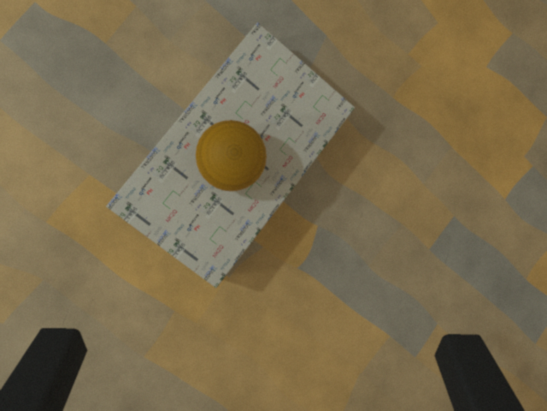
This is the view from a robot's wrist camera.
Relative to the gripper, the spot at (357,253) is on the right.
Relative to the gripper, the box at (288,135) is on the right.
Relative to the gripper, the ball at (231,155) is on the left.
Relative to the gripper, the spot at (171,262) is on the left.
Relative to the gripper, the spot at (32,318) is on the left.
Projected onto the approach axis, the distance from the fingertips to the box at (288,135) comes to 274 millimetres.
